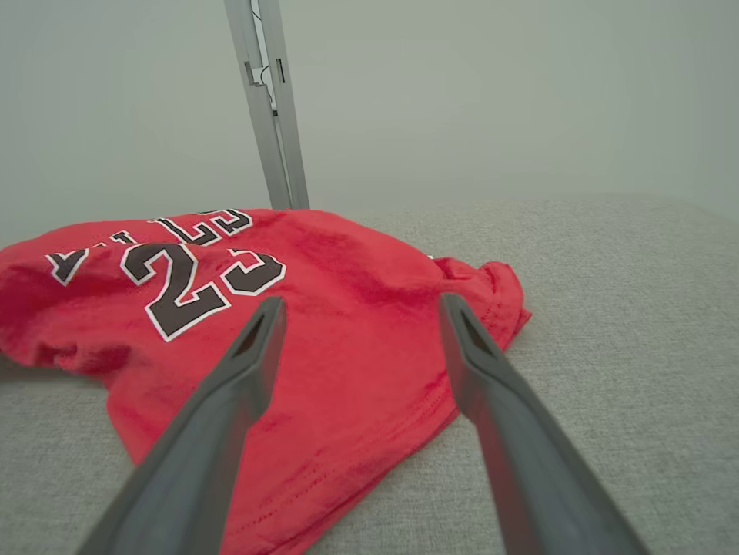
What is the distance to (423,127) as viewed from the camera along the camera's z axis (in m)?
0.649

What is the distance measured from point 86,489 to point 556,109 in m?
0.743

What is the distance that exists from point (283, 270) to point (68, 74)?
0.649m

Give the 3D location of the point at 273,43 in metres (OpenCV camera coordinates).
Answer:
(-0.148, -0.363, 0.576)

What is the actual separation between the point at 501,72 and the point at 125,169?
679mm

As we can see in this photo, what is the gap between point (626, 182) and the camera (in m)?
0.704

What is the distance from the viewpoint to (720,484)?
0.166 meters

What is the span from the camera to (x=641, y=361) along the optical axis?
22.2 centimetres

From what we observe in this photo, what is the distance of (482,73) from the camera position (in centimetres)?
60.3

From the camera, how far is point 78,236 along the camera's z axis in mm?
258

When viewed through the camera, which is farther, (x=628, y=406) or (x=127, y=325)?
(x=127, y=325)

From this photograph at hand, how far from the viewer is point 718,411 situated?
7.66 inches

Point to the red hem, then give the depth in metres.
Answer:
[369,461], 0.163 metres

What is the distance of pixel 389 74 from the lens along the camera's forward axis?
0.602 m

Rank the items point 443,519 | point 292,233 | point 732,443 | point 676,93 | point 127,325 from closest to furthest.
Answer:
point 443,519 → point 732,443 → point 127,325 → point 292,233 → point 676,93

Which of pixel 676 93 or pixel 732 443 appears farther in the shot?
pixel 676 93

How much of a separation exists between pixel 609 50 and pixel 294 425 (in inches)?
27.86

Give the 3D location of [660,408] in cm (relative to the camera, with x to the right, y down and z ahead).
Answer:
(14.8, 6.6, 19.7)
